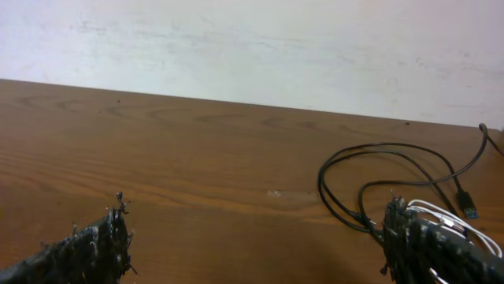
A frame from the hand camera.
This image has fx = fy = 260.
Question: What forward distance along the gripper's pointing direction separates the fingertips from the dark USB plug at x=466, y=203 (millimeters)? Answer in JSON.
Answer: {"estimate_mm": 216}

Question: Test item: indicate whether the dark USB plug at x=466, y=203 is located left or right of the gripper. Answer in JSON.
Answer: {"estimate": "right"}

